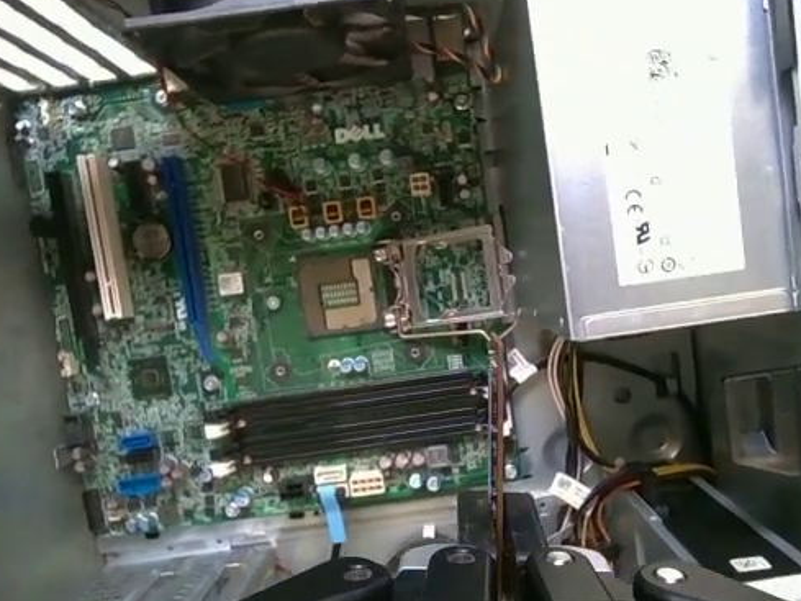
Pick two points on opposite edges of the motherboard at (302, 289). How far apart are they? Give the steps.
Actual size ~ 24.6 cm
Opposite edges: (55, 320), (506, 264)
Size in the image = sqrt((506 - 55)**2 + (320 - 264)**2) = 454 px
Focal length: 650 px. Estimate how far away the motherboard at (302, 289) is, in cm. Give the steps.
Distance from the camera = focal length * actual size / size in the image = 650 * 24.6 / 454 = 35.2 cm
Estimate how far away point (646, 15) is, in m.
0.21
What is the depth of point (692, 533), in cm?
26.8
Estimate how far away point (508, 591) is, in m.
0.13
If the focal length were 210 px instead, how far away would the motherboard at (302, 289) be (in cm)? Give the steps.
Distance from the camera = focal length * actual size / size in the image = 210 * 24.6 / 454 = 11.4 cm
